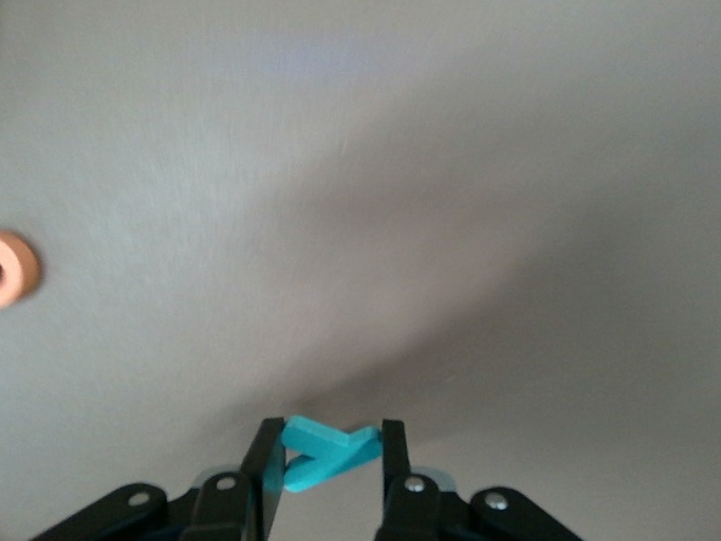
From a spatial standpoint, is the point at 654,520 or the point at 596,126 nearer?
the point at 596,126

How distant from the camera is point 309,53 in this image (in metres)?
0.151

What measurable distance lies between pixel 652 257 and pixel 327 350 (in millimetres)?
118

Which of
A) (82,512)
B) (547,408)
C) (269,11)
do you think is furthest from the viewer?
(547,408)

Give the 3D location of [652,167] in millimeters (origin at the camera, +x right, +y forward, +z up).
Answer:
(98, 156, 35)

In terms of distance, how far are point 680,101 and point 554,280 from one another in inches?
2.78

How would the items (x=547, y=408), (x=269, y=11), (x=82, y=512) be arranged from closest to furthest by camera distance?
(x=82, y=512) → (x=269, y=11) → (x=547, y=408)

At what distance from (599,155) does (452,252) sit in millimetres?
58

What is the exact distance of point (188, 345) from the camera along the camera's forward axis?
168mm

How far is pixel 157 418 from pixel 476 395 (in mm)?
118

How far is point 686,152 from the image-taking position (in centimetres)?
15.6

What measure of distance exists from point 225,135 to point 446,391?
4.62 inches

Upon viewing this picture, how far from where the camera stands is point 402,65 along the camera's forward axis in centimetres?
15.1

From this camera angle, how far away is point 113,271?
0.164m

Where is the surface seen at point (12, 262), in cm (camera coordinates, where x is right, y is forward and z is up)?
(-11.5, 15.6, 0.3)

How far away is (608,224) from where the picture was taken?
0.160 meters

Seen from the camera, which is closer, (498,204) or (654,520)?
(498,204)

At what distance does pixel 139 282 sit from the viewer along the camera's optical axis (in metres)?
0.164

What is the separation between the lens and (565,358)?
16.9cm

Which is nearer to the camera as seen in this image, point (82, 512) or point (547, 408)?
point (82, 512)

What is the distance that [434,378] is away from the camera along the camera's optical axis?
6.69 inches

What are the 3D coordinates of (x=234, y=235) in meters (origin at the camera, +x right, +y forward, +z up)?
(-0.043, 0.161, 0.012)

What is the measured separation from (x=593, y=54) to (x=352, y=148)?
0.273ft
